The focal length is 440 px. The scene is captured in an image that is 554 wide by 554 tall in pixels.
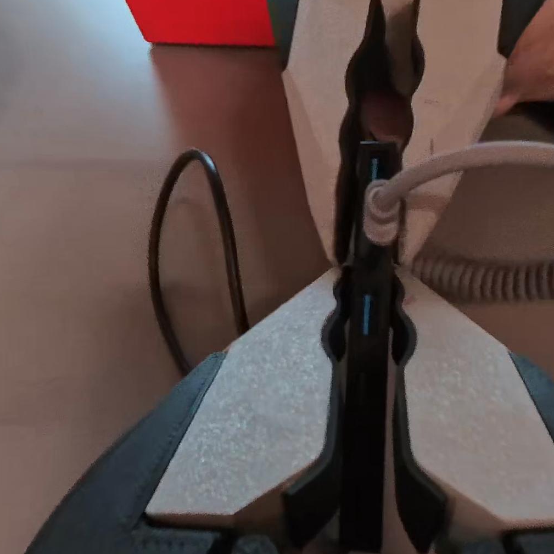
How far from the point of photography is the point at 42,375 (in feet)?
0.68

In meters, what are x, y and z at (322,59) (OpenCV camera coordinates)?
(0.017, -0.066, 0.141)

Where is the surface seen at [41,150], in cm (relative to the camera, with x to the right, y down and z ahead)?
(-12.8, -7.1, 30.1)

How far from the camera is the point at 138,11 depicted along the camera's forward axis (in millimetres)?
339

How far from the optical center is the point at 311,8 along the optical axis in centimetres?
14.9

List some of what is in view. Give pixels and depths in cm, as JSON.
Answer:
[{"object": "brown table", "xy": [44, 295], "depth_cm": 23.5}, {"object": "thin black USB hub", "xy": [363, 409], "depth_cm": 10.7}]

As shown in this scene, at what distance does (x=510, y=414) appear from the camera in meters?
0.07

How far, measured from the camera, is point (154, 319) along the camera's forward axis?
0.22m

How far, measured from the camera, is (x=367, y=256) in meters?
0.11

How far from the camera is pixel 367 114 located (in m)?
0.20

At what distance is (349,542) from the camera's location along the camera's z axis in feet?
0.34

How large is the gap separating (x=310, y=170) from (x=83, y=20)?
0.34 metres
